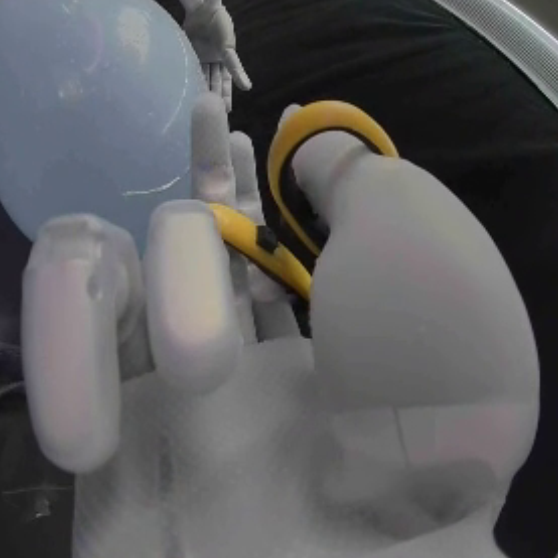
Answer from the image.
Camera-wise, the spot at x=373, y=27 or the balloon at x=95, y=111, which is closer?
the balloon at x=95, y=111
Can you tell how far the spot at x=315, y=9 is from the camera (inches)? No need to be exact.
49 in
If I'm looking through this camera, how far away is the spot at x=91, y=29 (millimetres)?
103 mm
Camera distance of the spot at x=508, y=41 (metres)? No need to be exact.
0.88 m
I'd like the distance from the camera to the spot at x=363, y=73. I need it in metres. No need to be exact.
1.01 m
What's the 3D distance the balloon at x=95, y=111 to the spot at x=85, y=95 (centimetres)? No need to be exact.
1 cm
